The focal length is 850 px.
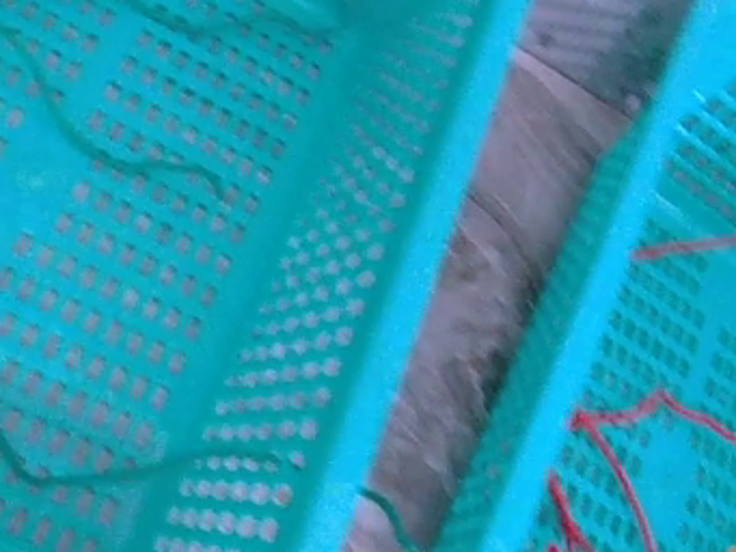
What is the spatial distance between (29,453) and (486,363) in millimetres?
200

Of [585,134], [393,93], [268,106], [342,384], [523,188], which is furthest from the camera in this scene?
[585,134]

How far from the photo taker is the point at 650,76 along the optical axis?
443 mm

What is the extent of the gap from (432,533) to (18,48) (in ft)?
0.860

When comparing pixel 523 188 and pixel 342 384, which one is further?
pixel 523 188

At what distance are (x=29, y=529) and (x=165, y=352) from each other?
0.080 meters

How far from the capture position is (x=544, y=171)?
0.436 meters

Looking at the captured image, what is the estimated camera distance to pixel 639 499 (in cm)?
39.9

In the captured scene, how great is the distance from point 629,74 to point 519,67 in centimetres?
5.7

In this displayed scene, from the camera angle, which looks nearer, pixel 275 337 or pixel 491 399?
pixel 275 337

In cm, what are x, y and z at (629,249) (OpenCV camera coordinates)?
(9.2, -0.9, 30.3)

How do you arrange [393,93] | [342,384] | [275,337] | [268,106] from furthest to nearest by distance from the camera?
[268,106]
[393,93]
[275,337]
[342,384]

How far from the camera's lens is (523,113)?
1.448 feet

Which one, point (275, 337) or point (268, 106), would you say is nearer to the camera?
point (275, 337)

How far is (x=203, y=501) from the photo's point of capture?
0.282 metres

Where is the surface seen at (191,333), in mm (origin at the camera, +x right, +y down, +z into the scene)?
(-71, 23, 335)

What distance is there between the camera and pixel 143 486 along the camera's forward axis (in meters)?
0.309

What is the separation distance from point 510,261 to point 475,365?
0.057 meters

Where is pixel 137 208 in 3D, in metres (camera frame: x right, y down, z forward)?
(-0.093, -0.027, 0.337)

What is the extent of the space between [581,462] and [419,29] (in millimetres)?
207

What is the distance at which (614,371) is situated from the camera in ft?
1.358

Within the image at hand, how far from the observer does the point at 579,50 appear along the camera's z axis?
17.49 inches

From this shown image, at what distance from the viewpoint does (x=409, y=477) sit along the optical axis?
0.358 m
